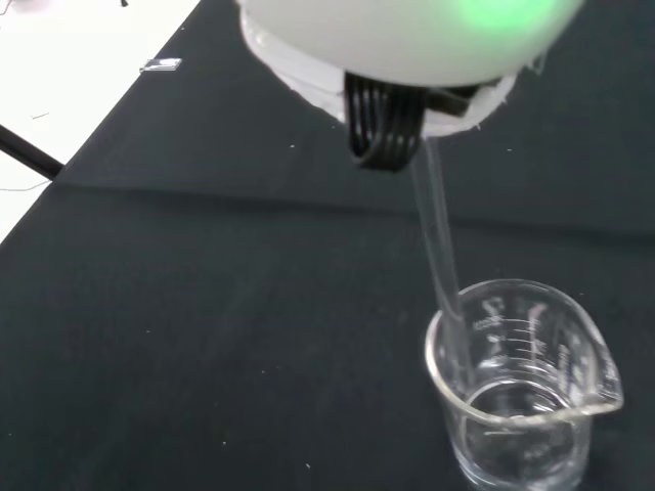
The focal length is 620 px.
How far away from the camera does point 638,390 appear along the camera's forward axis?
325mm

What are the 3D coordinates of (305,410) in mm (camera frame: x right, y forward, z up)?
(-14, 361, -95)

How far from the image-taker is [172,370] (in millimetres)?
402

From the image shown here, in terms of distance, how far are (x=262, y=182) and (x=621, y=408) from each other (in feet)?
1.000

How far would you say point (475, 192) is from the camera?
0.442 meters

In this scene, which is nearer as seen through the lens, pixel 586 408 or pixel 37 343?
pixel 586 408

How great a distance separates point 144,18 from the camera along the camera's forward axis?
256.4cm

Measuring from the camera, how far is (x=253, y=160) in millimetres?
526

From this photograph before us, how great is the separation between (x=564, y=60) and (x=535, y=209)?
0.169 meters

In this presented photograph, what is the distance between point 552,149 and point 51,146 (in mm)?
1996

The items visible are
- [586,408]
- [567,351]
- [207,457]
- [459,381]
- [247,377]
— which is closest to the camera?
[586,408]

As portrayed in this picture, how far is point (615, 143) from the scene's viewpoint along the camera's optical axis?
1.449 feet

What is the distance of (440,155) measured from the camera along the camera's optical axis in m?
0.476

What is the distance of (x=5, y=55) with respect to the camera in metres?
2.664

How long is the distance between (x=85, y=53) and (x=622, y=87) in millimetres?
2425

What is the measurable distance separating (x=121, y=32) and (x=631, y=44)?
2.405 metres

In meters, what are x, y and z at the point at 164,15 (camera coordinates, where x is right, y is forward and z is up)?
(-0.670, 2.544, 0.934)

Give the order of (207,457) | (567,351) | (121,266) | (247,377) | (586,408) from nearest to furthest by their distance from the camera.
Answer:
(586,408), (567,351), (207,457), (247,377), (121,266)

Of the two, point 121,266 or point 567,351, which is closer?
point 567,351

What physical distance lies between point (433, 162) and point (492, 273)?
108mm

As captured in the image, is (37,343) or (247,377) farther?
(37,343)

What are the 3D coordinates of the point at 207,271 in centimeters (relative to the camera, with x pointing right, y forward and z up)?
(-8.9, 45.3, -1.8)

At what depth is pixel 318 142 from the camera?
1.710ft
